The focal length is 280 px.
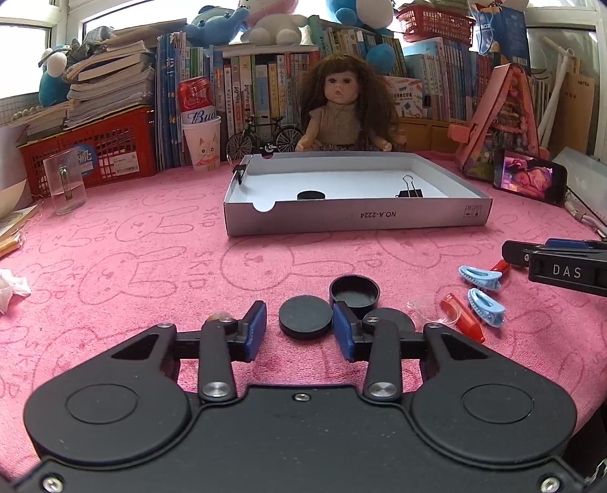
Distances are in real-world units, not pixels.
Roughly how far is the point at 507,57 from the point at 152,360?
0.984m

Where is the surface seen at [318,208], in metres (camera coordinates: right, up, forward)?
(0.016, 0.029, 0.268)

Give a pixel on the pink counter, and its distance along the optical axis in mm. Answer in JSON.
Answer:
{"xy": [133, 265], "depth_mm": 232}

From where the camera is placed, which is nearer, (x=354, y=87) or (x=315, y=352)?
(x=315, y=352)

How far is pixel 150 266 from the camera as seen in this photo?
0.231m

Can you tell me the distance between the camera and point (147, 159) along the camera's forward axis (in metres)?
0.516

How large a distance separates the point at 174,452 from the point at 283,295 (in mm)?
163

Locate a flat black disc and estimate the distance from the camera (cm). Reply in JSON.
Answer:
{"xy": [305, 317], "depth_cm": 17.1}

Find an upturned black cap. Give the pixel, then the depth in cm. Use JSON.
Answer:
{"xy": [355, 291], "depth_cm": 18.5}

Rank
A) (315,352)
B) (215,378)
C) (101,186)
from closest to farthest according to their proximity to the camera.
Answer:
(215,378), (315,352), (101,186)

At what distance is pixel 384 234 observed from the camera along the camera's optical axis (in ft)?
0.919

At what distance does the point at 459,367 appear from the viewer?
63mm

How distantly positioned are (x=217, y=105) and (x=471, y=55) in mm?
701

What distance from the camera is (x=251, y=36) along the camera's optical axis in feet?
1.718

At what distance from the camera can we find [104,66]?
15.57 inches

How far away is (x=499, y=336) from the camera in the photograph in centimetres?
15.2

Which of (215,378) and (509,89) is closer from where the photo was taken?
(215,378)

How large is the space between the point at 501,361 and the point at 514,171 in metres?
0.518

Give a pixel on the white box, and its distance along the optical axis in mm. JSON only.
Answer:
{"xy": [357, 218], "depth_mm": 277}

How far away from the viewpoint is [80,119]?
0.427 m

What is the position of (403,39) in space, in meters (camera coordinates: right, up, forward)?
(0.292, 0.573, 0.623)
